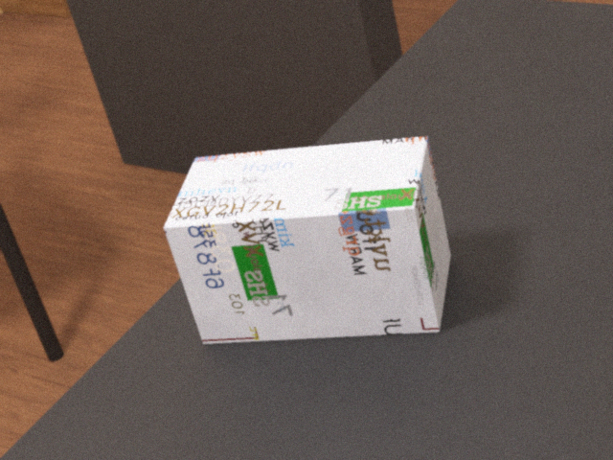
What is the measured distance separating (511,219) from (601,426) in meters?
0.167

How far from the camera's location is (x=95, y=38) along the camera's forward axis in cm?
245.3

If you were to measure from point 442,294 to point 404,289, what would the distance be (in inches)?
1.43

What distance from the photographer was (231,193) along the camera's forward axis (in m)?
0.627

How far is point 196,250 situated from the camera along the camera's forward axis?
62.1 cm

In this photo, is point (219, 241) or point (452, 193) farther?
point (452, 193)

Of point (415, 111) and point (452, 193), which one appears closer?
point (452, 193)

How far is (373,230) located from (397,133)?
0.206 meters

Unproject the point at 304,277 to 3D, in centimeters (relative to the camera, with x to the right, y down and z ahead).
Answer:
(-0.1, 2.3, 61.8)

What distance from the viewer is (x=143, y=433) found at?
61.1cm

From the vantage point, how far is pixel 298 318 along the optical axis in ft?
2.082

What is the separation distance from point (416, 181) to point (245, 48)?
66.10 inches

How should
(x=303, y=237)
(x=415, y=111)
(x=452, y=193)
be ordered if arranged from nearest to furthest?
(x=303, y=237) < (x=452, y=193) < (x=415, y=111)

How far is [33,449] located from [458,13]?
0.458 m

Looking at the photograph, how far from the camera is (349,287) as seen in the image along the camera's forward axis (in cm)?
61.7

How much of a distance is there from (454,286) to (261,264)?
0.104 meters

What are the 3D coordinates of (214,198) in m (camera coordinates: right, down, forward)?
(-0.045, -0.015, 0.626)

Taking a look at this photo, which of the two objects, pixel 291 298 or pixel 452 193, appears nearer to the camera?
pixel 291 298

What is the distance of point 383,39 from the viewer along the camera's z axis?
2.123m

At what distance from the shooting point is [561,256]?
2.141 ft

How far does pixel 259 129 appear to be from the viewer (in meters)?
2.350

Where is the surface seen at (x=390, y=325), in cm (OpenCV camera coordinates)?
(4.1, 4.7, 62.7)

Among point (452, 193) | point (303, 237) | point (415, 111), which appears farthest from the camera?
point (415, 111)
